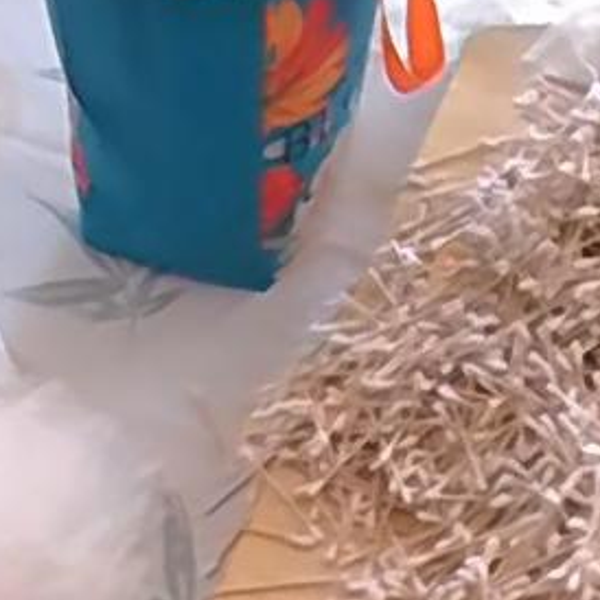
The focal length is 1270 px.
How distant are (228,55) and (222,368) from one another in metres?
0.212

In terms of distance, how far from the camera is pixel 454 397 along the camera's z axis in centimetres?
69.6

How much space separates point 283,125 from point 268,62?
5.5 cm

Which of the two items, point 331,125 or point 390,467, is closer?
point 390,467

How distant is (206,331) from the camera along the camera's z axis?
0.842 metres

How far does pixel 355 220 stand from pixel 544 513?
34.6 cm

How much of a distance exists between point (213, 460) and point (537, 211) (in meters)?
0.245

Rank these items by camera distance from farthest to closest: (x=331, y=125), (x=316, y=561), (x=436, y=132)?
(x=436, y=132) → (x=331, y=125) → (x=316, y=561)

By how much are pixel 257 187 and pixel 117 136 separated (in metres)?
0.091

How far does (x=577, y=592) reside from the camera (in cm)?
60.4

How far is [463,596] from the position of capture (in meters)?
0.629

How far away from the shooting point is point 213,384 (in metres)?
0.808

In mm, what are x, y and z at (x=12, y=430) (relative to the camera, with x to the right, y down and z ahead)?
(-173, 78, 756)

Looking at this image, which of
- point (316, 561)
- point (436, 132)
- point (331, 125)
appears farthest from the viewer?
point (436, 132)

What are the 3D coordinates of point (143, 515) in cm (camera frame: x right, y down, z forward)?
(-9.2, 12.7, 74.4)

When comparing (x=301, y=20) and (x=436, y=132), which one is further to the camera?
(x=436, y=132)

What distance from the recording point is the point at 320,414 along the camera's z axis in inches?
27.94

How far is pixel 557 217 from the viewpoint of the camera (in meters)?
0.717

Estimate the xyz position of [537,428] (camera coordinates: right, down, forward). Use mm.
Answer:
(126, 68, 676)

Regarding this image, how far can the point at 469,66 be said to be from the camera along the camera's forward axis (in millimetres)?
915

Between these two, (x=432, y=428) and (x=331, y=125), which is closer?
(x=432, y=428)

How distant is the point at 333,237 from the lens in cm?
92.8

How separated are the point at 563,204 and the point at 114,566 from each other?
1.067 feet
